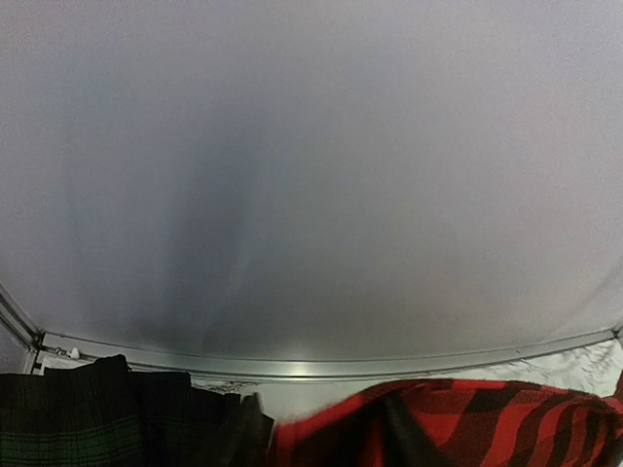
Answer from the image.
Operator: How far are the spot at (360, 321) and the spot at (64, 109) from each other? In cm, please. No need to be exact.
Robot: ~34 cm
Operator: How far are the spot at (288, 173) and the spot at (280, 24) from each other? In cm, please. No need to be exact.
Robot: ~10 cm
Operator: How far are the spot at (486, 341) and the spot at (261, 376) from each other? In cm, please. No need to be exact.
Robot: ~33 cm
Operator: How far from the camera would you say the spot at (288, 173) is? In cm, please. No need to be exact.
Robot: 21 cm or so.
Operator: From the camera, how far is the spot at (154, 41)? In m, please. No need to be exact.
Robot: It's about 0.14 m away.
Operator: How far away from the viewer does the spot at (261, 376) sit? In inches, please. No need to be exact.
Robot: Depth: 16 in.
